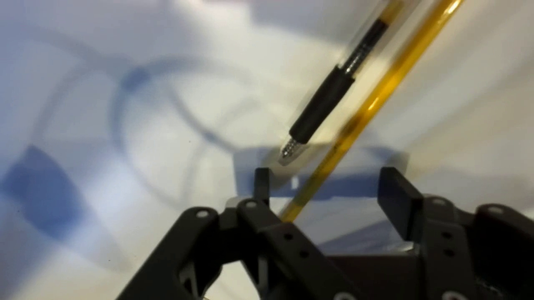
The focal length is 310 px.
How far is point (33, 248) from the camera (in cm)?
19.6
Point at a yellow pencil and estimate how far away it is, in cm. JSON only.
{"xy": [356, 125], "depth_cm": 15.3}
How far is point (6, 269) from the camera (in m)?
0.206
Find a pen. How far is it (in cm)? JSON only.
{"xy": [334, 86], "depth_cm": 13.8}
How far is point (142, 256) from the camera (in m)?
0.199
